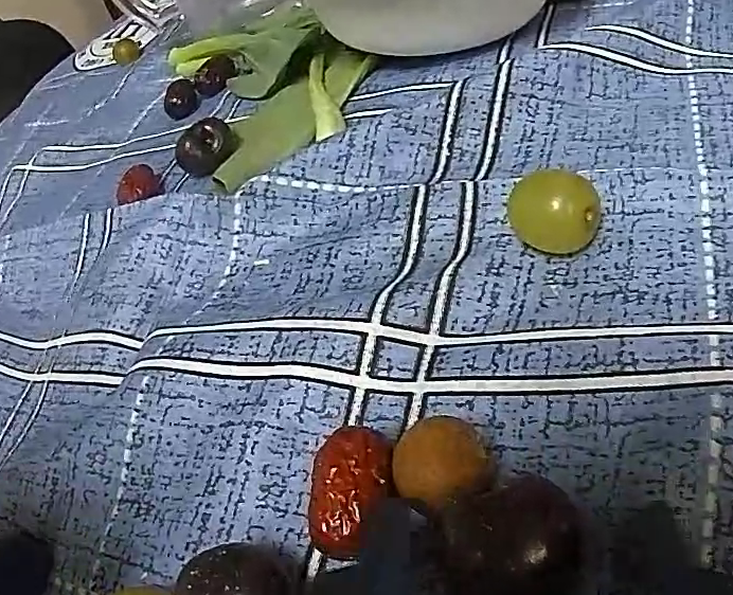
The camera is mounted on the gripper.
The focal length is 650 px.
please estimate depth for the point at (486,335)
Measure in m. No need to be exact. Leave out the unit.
0.16

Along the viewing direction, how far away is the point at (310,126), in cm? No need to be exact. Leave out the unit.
27

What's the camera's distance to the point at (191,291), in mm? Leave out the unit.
221

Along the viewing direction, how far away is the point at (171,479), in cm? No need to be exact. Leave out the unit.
17

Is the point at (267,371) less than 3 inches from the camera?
no

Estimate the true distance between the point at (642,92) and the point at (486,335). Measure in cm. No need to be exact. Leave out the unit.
12

